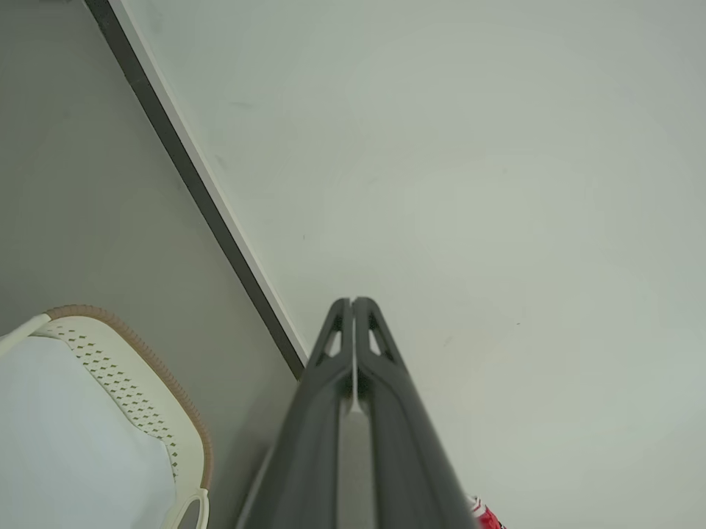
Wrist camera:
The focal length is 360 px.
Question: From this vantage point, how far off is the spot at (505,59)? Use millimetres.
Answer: 579mm

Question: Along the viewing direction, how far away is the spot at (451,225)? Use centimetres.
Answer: 72.6cm

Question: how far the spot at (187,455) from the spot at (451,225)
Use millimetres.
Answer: 601mm

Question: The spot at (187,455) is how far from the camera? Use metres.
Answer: 0.461m

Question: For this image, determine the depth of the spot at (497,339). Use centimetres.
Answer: 84.8cm

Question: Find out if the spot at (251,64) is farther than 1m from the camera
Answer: no

